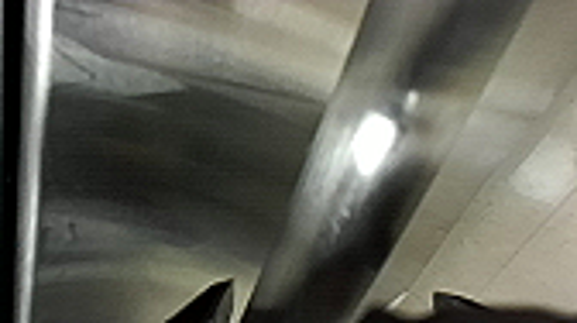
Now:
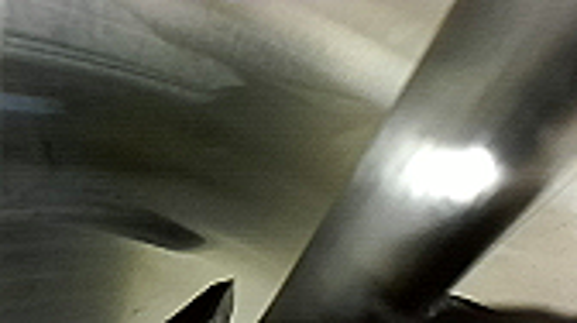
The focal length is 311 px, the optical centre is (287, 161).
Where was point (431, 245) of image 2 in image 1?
on the gripper
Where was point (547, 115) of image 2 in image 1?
on the gripper
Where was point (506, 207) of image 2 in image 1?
on the gripper
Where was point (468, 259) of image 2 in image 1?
on the gripper
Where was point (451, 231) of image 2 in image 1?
on the gripper
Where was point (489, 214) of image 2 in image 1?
on the gripper
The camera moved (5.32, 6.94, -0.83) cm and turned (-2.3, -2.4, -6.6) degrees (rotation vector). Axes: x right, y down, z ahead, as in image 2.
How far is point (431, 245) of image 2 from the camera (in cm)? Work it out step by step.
Same point in image 1: it moves with the camera, so can't triangulate
Depth by eye ~ 7.4 cm
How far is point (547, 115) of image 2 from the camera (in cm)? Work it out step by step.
Same point in image 1: it moves with the camera, so can't triangulate
Depth by eye ~ 6.4 cm
